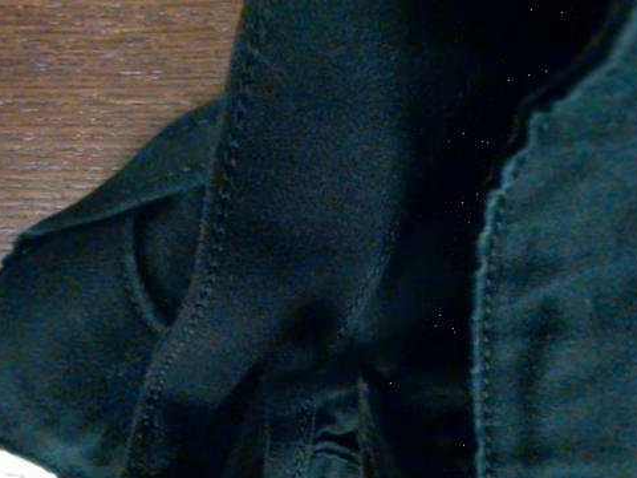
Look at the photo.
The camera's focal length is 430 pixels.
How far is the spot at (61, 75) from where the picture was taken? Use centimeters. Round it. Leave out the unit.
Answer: 10
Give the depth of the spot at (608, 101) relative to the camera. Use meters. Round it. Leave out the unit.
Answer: 0.09
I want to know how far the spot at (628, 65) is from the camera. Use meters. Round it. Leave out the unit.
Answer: 0.08
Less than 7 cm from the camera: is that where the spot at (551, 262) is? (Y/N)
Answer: N
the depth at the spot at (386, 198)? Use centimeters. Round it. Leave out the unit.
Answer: 10
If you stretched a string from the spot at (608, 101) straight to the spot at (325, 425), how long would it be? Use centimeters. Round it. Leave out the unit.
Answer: 10
